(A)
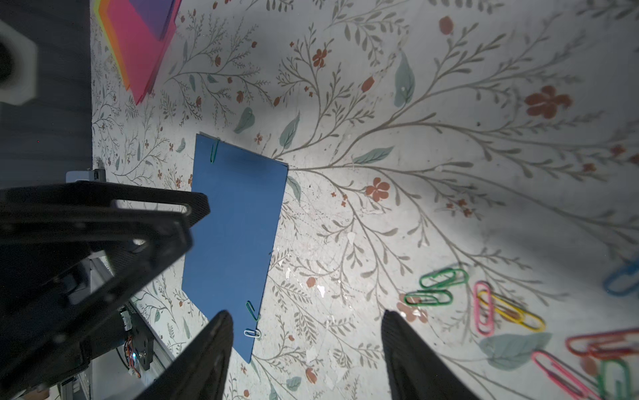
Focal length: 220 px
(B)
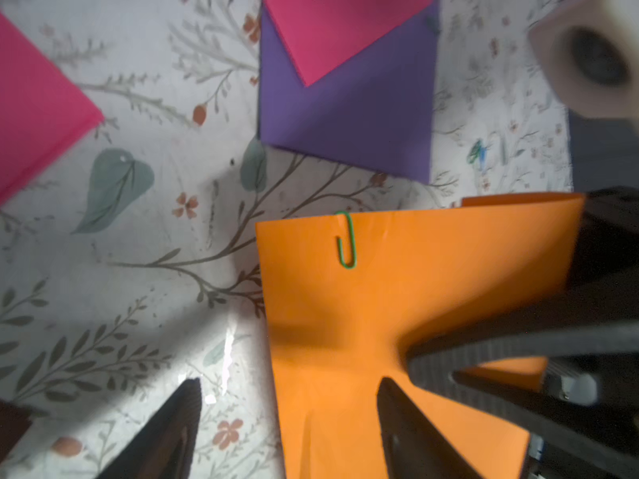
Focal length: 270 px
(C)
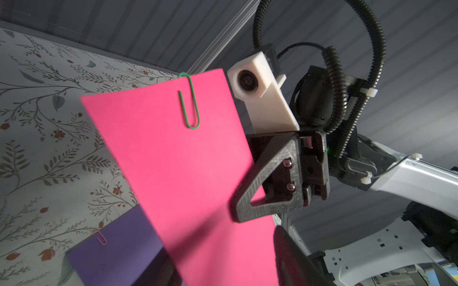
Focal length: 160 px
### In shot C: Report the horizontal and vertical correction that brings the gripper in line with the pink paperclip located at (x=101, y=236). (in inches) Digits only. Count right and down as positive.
(-6.8, 4.6)

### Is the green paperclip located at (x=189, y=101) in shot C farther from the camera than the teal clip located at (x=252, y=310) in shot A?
No.

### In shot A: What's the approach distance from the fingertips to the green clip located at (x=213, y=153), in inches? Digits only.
7.5

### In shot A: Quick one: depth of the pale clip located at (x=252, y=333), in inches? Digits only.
9.5

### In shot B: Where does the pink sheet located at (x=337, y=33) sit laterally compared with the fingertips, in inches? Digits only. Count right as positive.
1.2

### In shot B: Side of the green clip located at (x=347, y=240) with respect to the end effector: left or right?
right

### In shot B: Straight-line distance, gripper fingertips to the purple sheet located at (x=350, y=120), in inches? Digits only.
5.6

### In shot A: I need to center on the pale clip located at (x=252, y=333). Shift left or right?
left

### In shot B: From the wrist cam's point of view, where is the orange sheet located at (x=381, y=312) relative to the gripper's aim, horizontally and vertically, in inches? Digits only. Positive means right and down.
(1.4, -0.7)

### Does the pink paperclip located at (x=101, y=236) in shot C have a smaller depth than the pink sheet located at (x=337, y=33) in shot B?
No.

